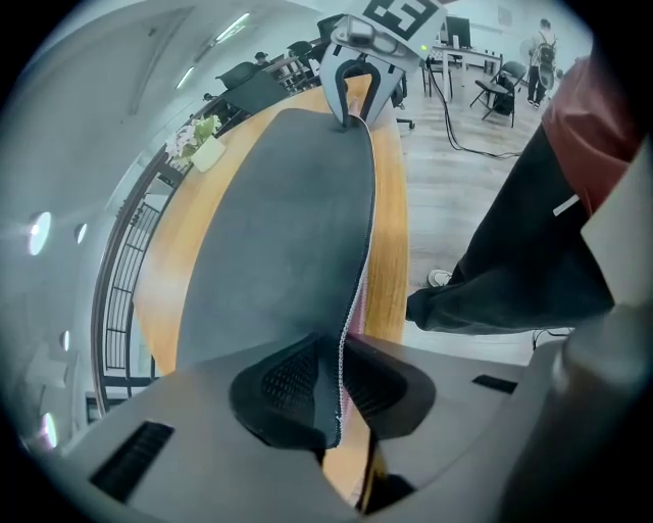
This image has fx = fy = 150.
Let me know the depth of the spot at 236,155.
Answer:
approximately 371 millimetres
Which is farther from the spot the photo was taken from, the spot at 262,124 or the spot at 423,270?
Answer:
the spot at 423,270
Pick the nearer of the spot at 230,136 and the spot at 264,124.
Answer:
the spot at 264,124
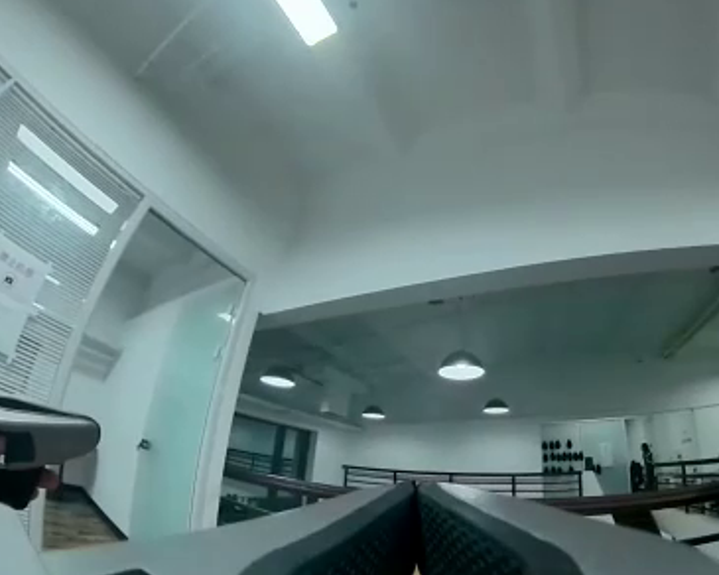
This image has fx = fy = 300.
Let me know the depth of the spot at 227,323.
Answer:
approximately 2269 millimetres
Which is farther from the spot the photo was taken from, the spot at 280,166 or the spot at 438,247?
Answer:
the spot at 280,166
Pick the nearer of the spot at 633,191 and the spot at 178,440.
Answer:
the spot at 633,191
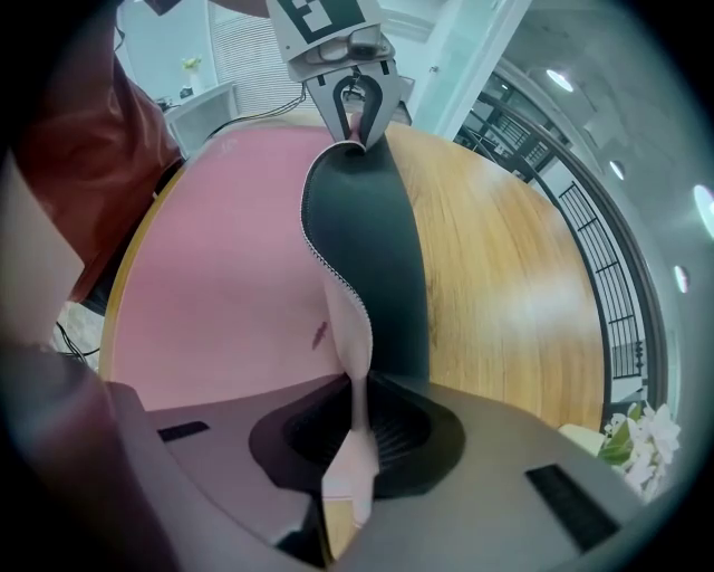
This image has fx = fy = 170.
Let me know the depth of the spot at 512,235.
Answer:
approximately 217 millimetres
Pick the nearer of the spot at 421,334 and the spot at 488,268.
Answer:
the spot at 421,334
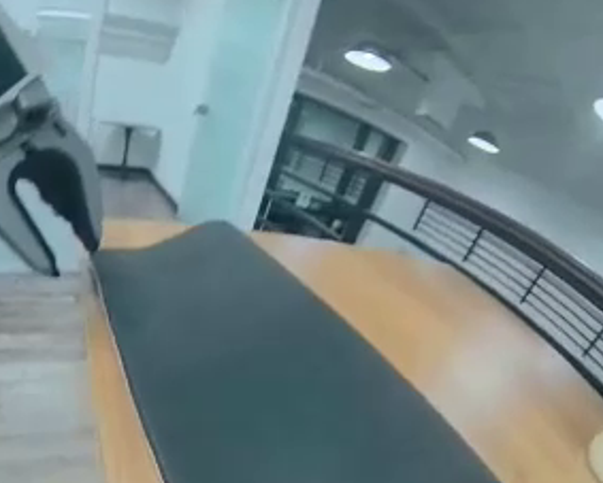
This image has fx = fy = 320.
Let me know the depth of the spot at 265,171.
Answer:
approximately 2164 millimetres
Pick the nearer of the spot at 131,122 and the spot at 337,275.
Answer:
the spot at 337,275
